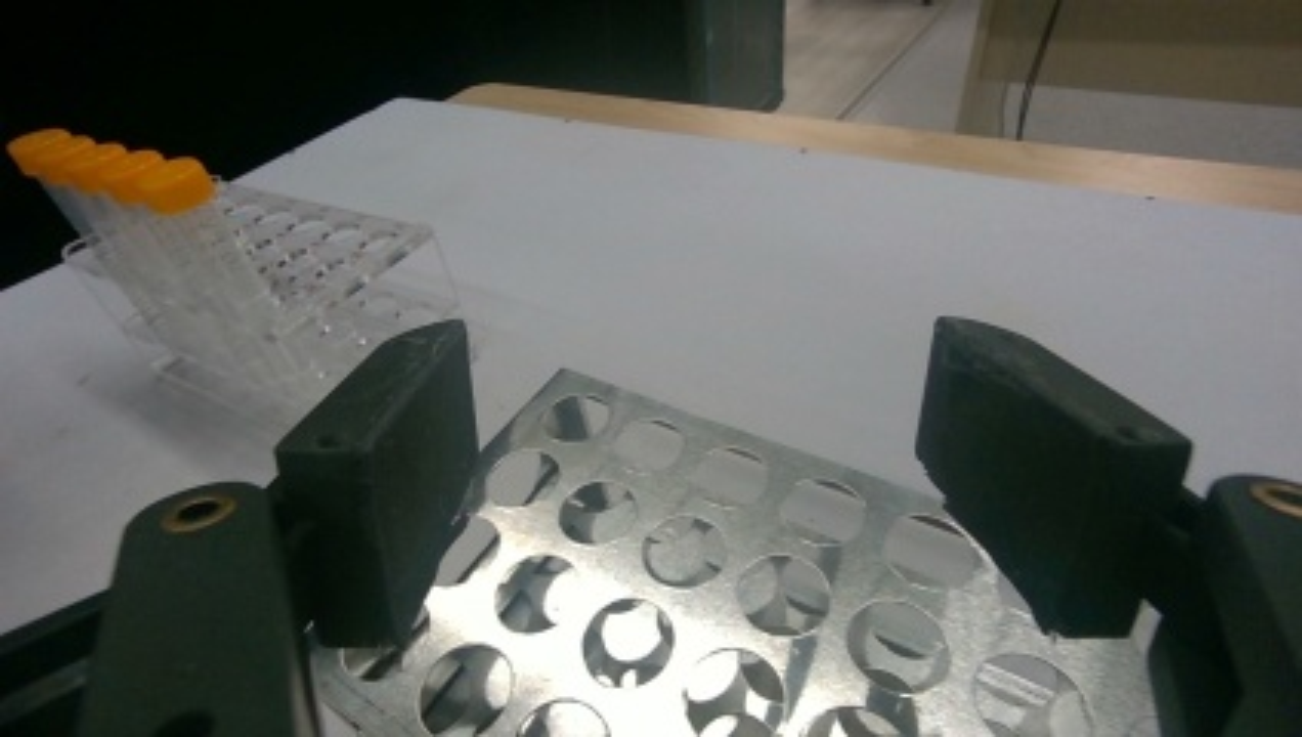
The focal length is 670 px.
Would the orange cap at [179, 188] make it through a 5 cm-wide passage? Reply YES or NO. YES.
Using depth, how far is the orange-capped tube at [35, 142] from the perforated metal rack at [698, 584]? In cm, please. 31.2 cm.
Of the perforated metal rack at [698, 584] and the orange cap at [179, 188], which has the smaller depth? The perforated metal rack.
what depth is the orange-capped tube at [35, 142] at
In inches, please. 10.4 in.
